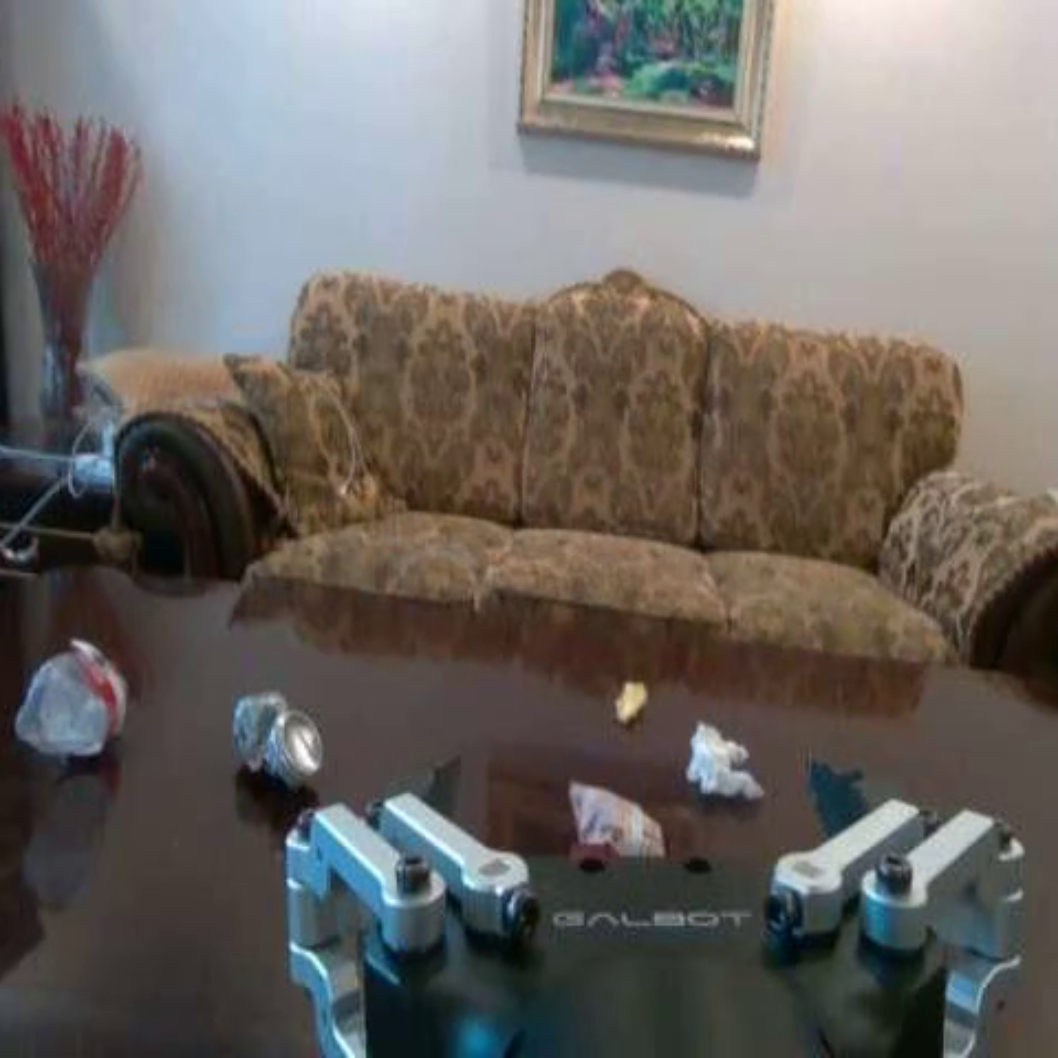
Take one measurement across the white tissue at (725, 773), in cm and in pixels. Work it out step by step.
Physical size ≈ 5.5 cm
Endpoints: (723, 797), (730, 742)
Size in the image = √((730 − 723)² + (797 − 742)²) = 55 px
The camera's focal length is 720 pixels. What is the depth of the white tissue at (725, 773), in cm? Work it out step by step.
Distance = focal length × physical size ÷ size in the image = 720 × 5.5 ÷ 55 = 72.0 cm
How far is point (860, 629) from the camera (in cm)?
153.9
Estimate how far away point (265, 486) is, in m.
1.648
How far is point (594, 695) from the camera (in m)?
0.913
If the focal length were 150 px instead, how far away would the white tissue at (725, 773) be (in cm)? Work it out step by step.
Distance = focal length × physical size ÷ size in the image = 150 × 5.5 ÷ 55 = 15.0 cm
